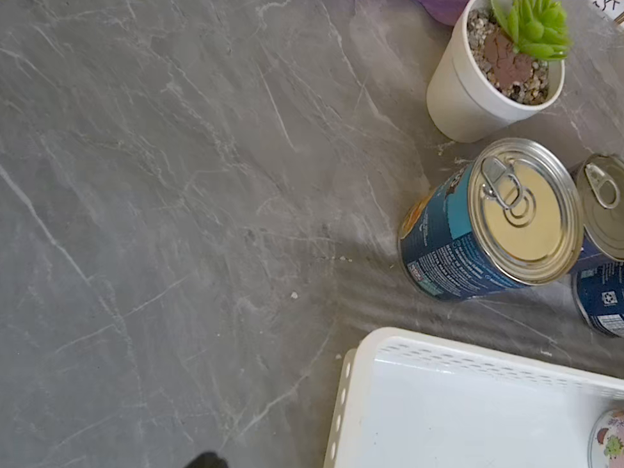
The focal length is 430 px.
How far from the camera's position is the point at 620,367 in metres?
0.345

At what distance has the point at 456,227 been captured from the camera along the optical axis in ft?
0.784

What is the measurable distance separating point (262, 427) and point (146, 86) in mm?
221

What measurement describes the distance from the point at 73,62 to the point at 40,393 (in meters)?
0.185

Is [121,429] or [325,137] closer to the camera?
[121,429]

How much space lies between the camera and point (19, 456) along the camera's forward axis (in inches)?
10.51

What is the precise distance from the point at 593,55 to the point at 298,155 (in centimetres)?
37.0

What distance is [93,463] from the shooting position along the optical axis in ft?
0.887

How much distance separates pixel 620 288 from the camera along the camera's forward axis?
297mm

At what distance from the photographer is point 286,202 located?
1.058ft

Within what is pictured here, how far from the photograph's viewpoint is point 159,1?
338 millimetres

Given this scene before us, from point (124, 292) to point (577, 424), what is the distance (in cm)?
35.1

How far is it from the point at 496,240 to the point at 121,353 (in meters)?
0.224

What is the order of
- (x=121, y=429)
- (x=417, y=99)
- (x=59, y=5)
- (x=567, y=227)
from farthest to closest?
(x=417, y=99), (x=59, y=5), (x=121, y=429), (x=567, y=227)

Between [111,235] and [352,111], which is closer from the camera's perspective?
[111,235]

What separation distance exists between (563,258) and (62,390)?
291 millimetres

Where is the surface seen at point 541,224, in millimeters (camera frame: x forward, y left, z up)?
(235, -140, 6)

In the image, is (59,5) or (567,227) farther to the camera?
(59,5)

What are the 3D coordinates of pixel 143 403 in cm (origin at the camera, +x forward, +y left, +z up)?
(28.0, 9.0, -9.1)

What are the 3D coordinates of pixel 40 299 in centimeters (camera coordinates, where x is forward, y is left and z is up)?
(28.5, 14.2, -3.4)

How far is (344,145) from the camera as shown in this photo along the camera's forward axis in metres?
0.342

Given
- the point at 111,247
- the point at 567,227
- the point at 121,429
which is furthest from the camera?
the point at 111,247

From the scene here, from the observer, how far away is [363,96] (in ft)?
1.163
